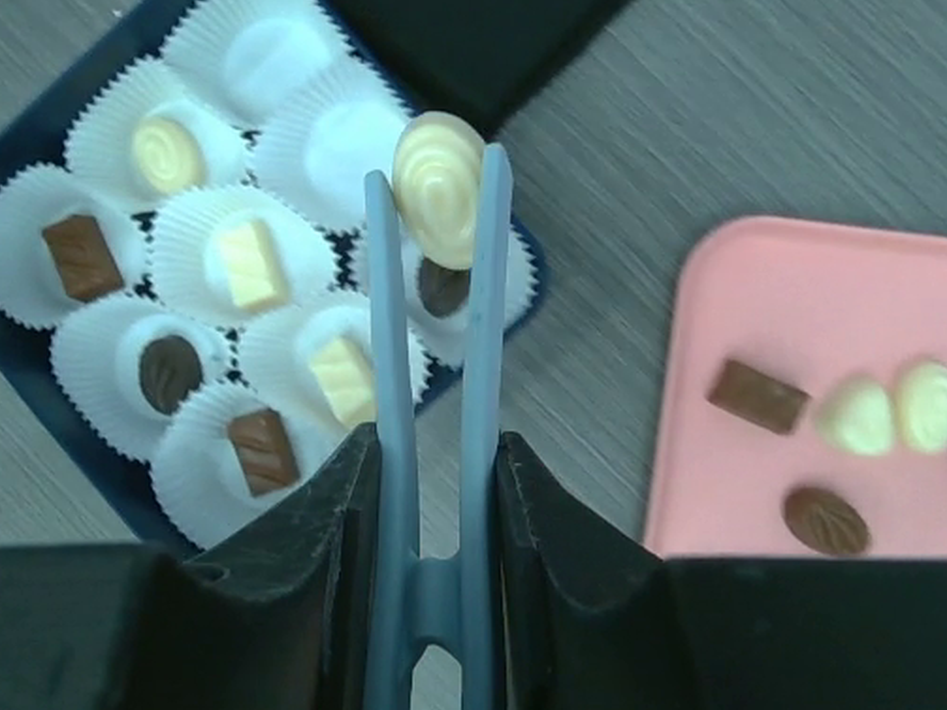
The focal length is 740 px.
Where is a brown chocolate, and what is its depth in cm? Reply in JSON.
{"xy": [83, 258], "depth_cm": 31.2}
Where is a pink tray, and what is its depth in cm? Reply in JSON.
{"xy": [816, 302], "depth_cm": 30.6}
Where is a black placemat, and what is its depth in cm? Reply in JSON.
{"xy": [477, 0], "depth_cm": 30.8}
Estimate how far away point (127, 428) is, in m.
0.308
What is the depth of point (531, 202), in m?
0.316
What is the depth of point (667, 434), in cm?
30.7
